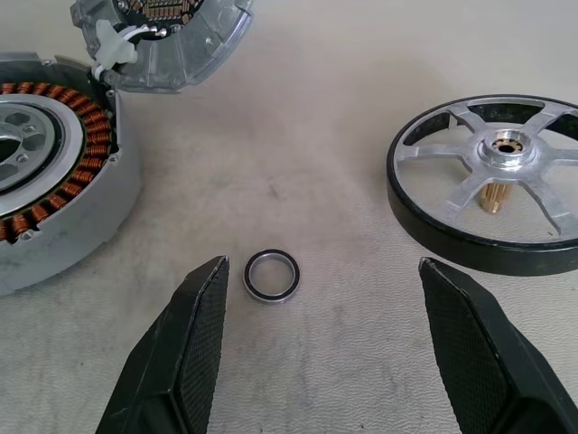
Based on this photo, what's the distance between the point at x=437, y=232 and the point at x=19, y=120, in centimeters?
The distance is about 16.3 cm.
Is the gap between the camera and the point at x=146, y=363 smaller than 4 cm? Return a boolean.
False
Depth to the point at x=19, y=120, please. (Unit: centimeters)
Close to 13.9 cm.
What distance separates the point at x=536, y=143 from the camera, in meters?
It's 0.129 m away.
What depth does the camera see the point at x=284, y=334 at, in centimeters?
The camera is 11.4 cm from the point at x=284, y=334.
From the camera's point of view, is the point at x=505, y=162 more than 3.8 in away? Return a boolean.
True
